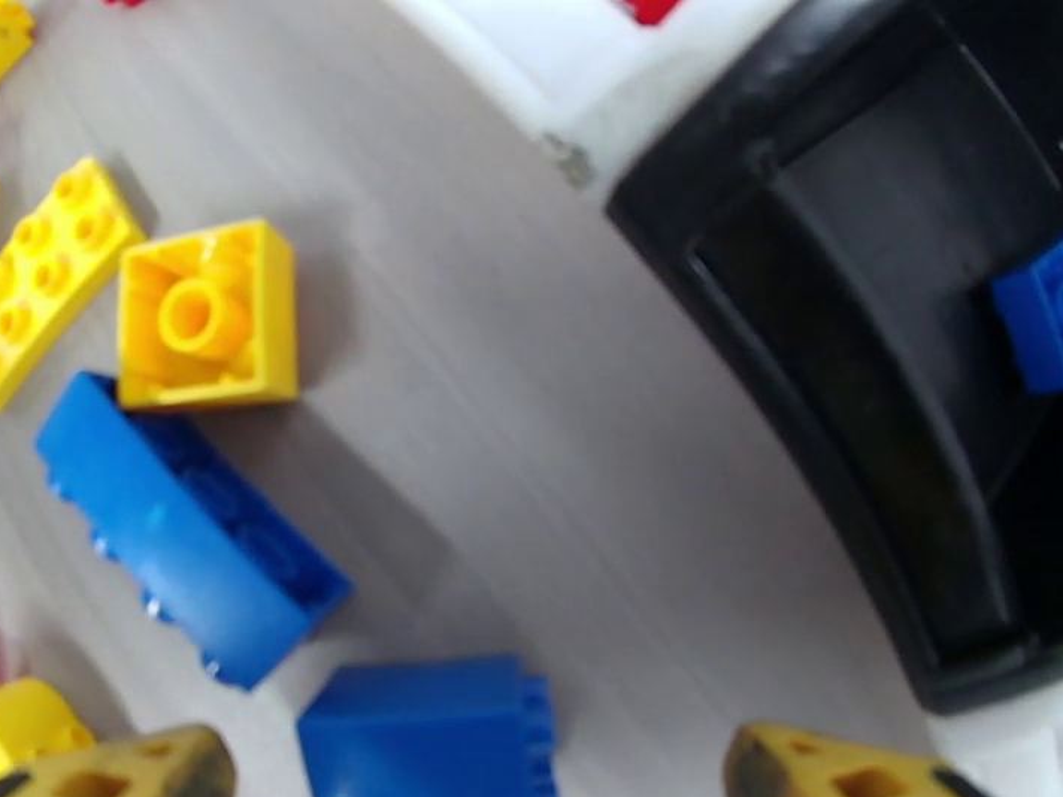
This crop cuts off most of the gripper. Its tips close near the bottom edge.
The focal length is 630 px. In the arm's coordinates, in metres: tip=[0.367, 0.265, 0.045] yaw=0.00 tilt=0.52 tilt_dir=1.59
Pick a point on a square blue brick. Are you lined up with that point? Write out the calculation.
Square blue brick: at (432, 761)
Going straight down, the gripper lands at: (499, 763)
Gap right in the image ≈ -0.011 m
Gap up in the image ≈ 0.000 m
Image right, in the arm's axes = (cos(yaw), sin(yaw)) = (cos(0.00), sin(0.00)) = (1.000, 0.000)
Image up, in the arm's axes = (-sin(yaw), cos(yaw)) = (0.000, 1.000)
Move = gap right × image right + gap up × image up = -0.011 × (1.000, 0.000) + 0.000 × (0.000, 1.000) = (-0.011, 0.000) m
New position = tip + move = (0.367, 0.265) + (-0.011, 0.000) = (0.356, 0.265) m
Length of the move = √((-0.011)² + 0.000²) = 0.011 m
Lined up (within 0.02 m)? 0.011 < 0.02, so yes
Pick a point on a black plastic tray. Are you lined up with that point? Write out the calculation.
Black plastic tray: at (821, 447)
Going straight down, the gripper lands at: (499, 763)
Gap right in the image ≈ 0.053 m
Gap up in the image ≈ 0.050 m
Image right, in the arm's axes = (cos(yaw), sin(yaw)) = (cos(0.00), sin(0.00)) = (1.000, 0.000)
Image up, in the arm's axes = (-sin(yaw), cos(yaw)) = (0.000, 1.000)
Move = gap right × image right + gap up × image up = 0.053 × (1.000, 0.000) + 0.050 × (0.000, 1.000) = (0.053, 0.050) m
New position = tip + move = (0.367, 0.265) + (0.053, 0.050) = (0.420, 0.315) m
Length of the move = √(0.053² + 0.050²) = 0.073 m
Lined up (within 0.02 m)? 0.073 ≥ 0.02, so no
